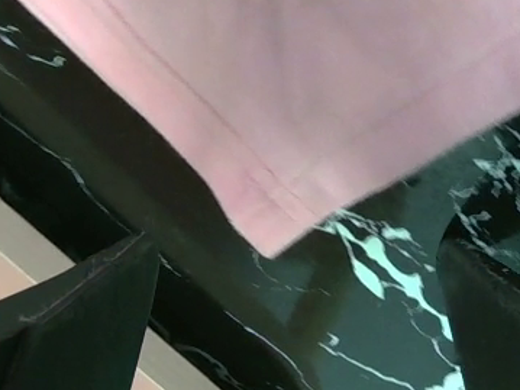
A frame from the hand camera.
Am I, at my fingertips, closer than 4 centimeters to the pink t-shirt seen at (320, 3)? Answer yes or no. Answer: No.
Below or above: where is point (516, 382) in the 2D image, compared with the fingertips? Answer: Below.
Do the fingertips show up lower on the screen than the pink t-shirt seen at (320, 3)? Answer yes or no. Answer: Yes.
